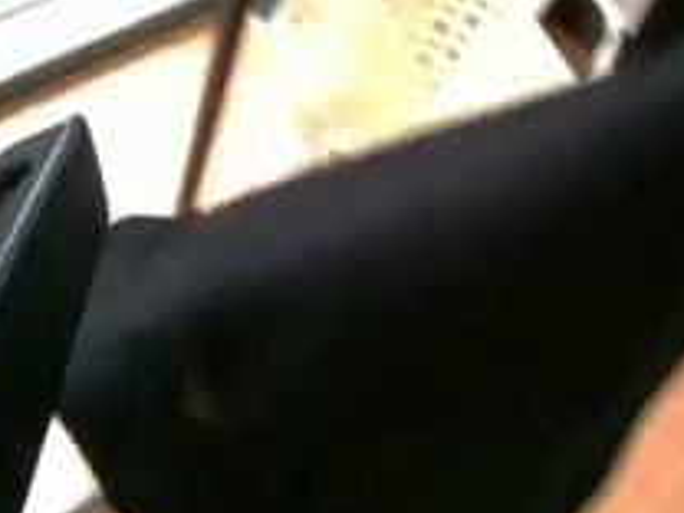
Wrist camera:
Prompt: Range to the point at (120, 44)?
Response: 160.7cm

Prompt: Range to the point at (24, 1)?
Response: 153.5cm

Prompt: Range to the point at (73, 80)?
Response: 159.0cm

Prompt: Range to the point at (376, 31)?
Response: 151.2cm

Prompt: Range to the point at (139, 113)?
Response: 160.1cm

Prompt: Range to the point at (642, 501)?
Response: 146.4cm

